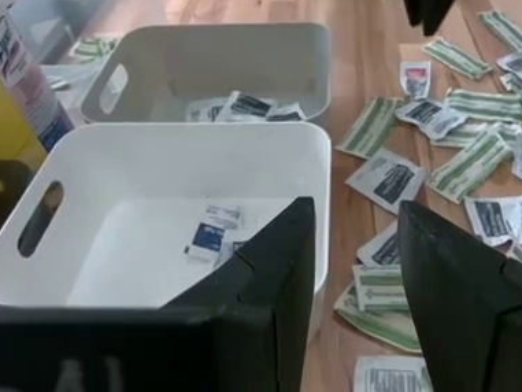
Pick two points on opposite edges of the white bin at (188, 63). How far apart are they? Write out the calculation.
True size ≈ 20.3 cm
Edges: (102, 70), (330, 74)
Size in pixels = √((330 − 102)² + (74 − 70)²) = 228 px
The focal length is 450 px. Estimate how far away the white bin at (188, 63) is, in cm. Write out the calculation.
Depth = focal length × true size ÷ size in pixels = 450 × 20.3 ÷ 228 = 40.1 cm
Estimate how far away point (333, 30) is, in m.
0.556
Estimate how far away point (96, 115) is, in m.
0.355
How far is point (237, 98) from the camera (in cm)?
44.1
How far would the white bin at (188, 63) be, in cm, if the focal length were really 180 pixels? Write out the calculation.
Depth = focal length × true size ÷ size in pixels = 180 × 20.3 ÷ 228 = 16.0 cm
